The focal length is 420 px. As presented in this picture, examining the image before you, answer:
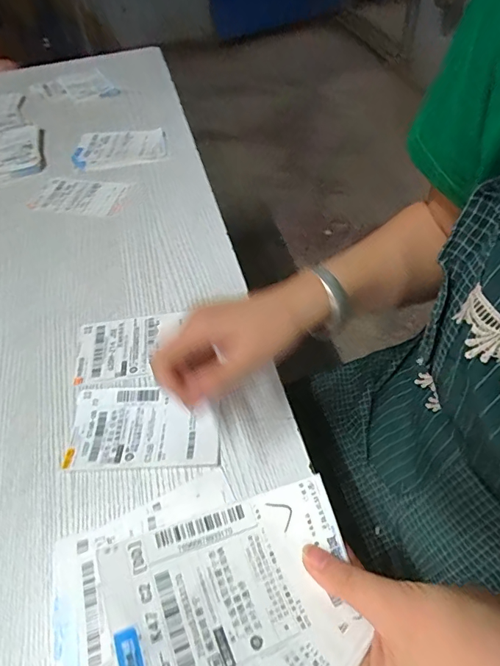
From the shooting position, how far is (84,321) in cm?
44.1

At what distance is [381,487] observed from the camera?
1.394 ft

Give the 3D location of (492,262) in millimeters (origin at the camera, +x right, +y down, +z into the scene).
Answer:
(135, -39, 234)

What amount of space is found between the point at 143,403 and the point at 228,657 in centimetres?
22.2

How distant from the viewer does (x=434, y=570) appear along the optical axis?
0.37 meters

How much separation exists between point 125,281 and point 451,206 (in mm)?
340

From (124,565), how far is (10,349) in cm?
29.7

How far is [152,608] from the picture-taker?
202 mm

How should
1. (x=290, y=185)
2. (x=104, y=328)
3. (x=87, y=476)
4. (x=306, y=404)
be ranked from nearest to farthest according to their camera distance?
1. (x=87, y=476)
2. (x=104, y=328)
3. (x=306, y=404)
4. (x=290, y=185)

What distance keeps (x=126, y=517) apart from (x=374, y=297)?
0.868 feet

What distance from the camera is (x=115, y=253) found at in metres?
0.51

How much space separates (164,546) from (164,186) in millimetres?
486

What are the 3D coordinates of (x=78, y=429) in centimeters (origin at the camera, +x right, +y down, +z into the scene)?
(-15.1, 8.5, 37.0)

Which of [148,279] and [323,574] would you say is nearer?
[323,574]

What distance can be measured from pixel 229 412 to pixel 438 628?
213 mm

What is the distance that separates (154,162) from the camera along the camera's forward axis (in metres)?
0.62

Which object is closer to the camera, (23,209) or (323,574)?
(323,574)

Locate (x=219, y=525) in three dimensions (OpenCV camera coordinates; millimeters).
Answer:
(-17, 109, 238)

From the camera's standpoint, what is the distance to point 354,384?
19.32 inches

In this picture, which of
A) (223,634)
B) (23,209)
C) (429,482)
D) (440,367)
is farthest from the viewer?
(23,209)

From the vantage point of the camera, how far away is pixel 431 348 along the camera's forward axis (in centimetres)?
30.8

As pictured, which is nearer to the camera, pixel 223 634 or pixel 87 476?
pixel 223 634

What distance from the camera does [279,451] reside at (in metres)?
0.35
